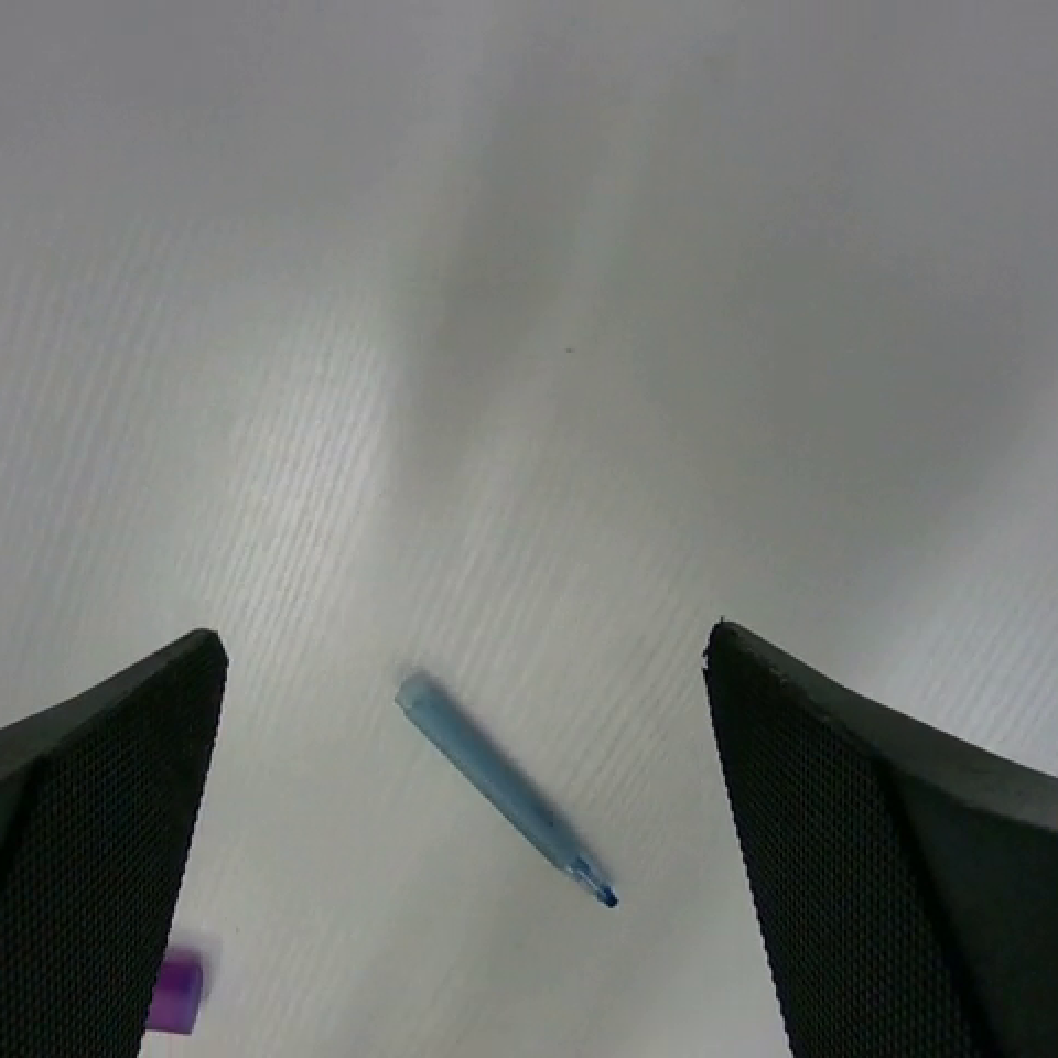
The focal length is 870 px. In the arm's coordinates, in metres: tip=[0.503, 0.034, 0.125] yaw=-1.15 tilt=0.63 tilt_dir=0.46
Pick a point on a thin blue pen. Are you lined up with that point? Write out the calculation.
Thin blue pen: pixel (501, 790)
Going straight down, the gripper lands at: (474, 500)
Offset right in the picture ≈ 0.008 m
Offset up in the picture ≈ -0.097 m
Picture right, in the arm's axes = (cos(yaw), sin(yaw)) = (cos(-1.15), sin(-1.15)) = (0.408, -0.913)
Picture up, in the arm's axes = (-sin(yaw), cos(yaw)) = (0.913, 0.408)
Move = offset right × picture right + offset up × picture up = 0.008 × (0.408, -0.913) + (-0.097) × (0.913, 0.408) = (-0.085, -0.047) m
New position = tip + move = (0.503, 0.034) + (-0.085, -0.047) = (0.418, -0.013) m
Length of the move = √((-0.085)² + (-0.047)²) = 0.097 m
Lined up (within 0.02 m)? 0.097 ≥ 0.02, so no
